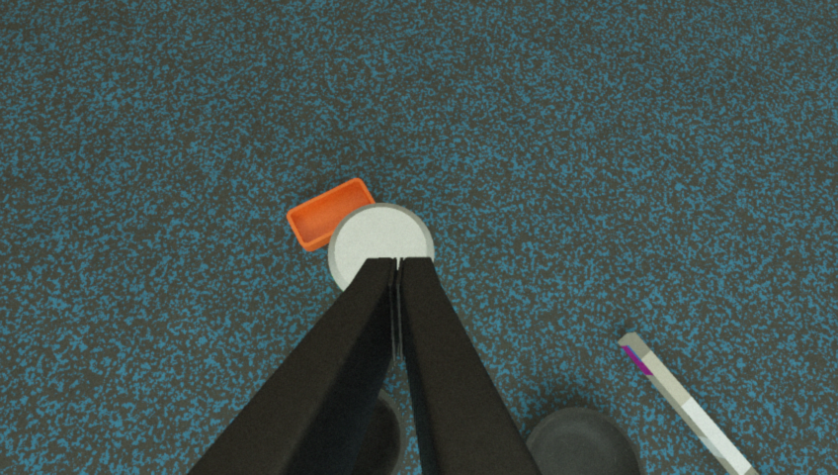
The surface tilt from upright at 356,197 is 90 deg.
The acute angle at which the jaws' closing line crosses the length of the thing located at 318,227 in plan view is 29 deg.
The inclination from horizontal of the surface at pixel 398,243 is 0 deg.
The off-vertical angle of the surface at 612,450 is 52 deg.
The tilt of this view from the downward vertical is 17 deg.
